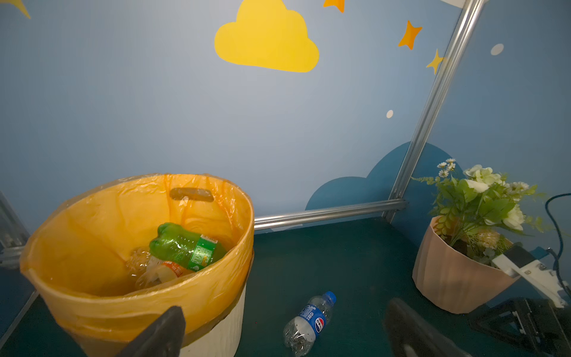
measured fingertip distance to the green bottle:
29.7 cm
